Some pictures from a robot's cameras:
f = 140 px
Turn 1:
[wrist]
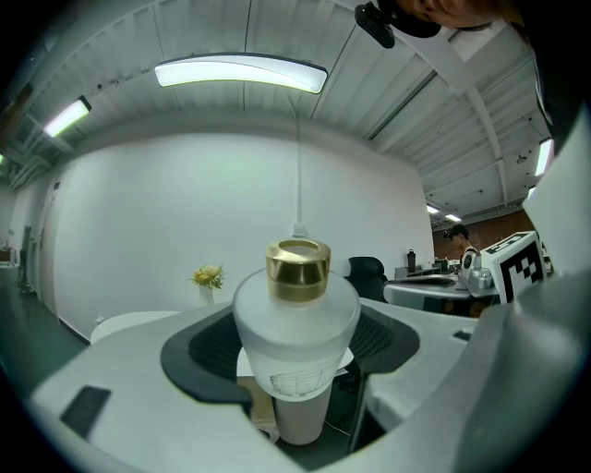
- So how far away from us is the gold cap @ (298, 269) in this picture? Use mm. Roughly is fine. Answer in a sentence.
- From the viewpoint of this photo, the gold cap @ (298, 269) is 56 mm away.
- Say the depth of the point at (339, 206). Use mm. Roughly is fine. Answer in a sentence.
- The depth of the point at (339, 206) is 1046 mm.
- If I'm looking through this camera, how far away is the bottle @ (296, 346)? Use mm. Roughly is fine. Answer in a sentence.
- The distance from the camera to the bottle @ (296, 346) comes out to 53 mm.
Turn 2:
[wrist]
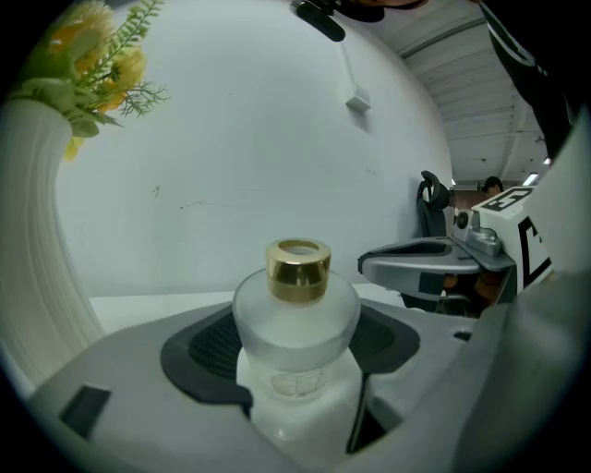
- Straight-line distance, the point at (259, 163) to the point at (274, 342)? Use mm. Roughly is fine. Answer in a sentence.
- Measured point to point, the point at (259, 163) and the point at (274, 342) are 279 mm apart.
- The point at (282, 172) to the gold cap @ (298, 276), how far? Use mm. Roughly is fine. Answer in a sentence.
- In the real scene, the point at (282, 172) and the gold cap @ (298, 276) are separated by 263 mm, point to point.
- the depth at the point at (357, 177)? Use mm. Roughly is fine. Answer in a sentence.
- The camera sees the point at (357, 177) at a depth of 359 mm.
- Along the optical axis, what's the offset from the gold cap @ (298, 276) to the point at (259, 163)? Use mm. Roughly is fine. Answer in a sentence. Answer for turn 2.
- The difference in camera distance, the point at (259, 163) minus the gold cap @ (298, 276), is 195 mm.
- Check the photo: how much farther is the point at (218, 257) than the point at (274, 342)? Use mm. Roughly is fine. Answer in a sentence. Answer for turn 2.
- Subtracting the depth of the point at (274, 342) from that of the point at (218, 257) gives 190 mm.
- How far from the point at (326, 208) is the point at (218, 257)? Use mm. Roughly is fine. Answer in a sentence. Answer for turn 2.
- Taking depth into account, the point at (218, 257) and the point at (326, 208) are 261 mm apart.
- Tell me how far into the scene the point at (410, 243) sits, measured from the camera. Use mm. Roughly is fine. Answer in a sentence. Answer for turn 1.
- From where the picture was taken, the point at (410, 243) is about 1234 mm away.
